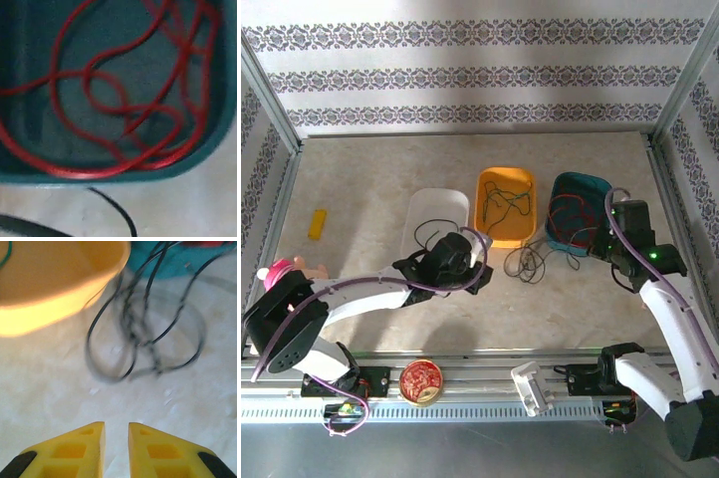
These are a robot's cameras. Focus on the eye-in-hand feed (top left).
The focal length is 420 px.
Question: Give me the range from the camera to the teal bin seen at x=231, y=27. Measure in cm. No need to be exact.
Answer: approx. 21 centimetres

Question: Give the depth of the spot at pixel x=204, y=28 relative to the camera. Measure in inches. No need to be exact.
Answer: approx. 11 inches

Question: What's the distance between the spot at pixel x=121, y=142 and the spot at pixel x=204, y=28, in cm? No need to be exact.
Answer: approx. 9 centimetres

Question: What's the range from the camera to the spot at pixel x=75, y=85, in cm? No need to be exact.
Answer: approx. 29 centimetres

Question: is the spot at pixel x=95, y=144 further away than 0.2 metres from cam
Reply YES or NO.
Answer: YES

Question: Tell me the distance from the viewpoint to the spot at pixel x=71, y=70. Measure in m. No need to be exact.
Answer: approx. 0.29 metres

